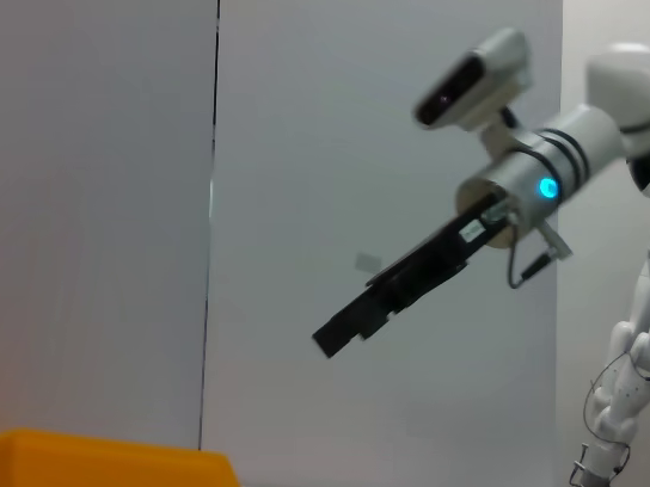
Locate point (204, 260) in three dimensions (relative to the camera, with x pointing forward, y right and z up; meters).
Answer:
(0.881, -0.145, -0.021)

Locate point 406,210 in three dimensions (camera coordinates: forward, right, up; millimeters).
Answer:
(822, 93, 37)

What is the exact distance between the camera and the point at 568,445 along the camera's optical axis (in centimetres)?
250.8

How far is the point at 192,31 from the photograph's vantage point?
83.7cm

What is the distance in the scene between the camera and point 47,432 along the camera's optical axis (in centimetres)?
57.1

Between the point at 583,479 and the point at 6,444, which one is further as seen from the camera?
the point at 583,479

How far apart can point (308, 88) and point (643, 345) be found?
133.0 cm

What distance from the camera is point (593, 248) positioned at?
2538mm

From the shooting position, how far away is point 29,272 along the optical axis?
59.4 centimetres

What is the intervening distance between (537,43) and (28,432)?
62.5 centimetres

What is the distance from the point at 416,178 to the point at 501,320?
182mm

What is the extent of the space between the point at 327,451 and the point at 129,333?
0.266m

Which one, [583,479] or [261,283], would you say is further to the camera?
[583,479]

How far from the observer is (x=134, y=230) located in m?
0.735

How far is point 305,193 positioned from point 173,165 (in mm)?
155

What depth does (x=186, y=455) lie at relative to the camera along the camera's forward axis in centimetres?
53.1

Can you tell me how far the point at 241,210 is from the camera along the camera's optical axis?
2.870ft

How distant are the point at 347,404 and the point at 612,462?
1323mm

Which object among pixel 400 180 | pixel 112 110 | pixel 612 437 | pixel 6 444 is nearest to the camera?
pixel 6 444

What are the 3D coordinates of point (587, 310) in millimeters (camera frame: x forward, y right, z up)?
(2527, 902, -232)

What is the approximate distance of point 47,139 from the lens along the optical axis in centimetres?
60.8

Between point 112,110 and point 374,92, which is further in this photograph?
point 374,92

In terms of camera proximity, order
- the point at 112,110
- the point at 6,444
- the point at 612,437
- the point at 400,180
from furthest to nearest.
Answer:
1. the point at 612,437
2. the point at 400,180
3. the point at 112,110
4. the point at 6,444
